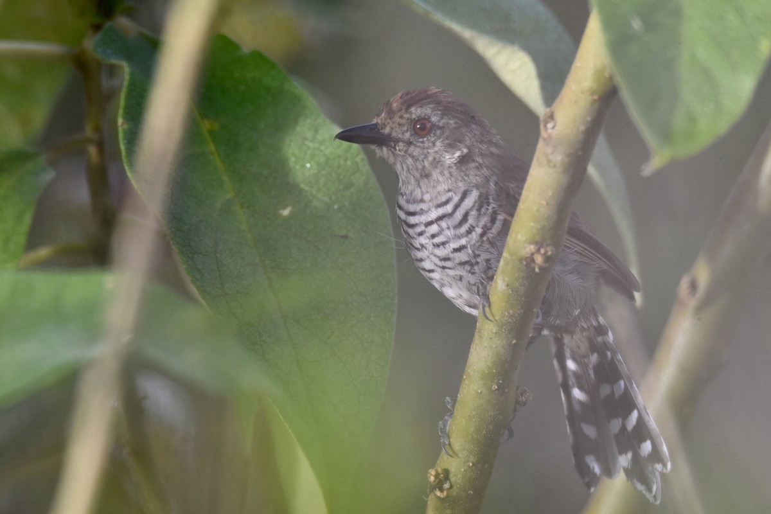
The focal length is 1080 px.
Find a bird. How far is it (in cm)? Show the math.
Position in the image: (470, 250)
Endpoints: (393, 96), (658, 500)
Size in pixels = sqrt((658 - 393)^2 + (500 - 96)^2) = 483 px
True size: about 15.0 cm
Distance = focal length * true size / size in pixels = 1080 * 15.0 / 483 = 33.5 cm
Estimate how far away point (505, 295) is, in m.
0.239
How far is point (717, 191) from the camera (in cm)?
29.4
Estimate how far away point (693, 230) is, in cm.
30.3
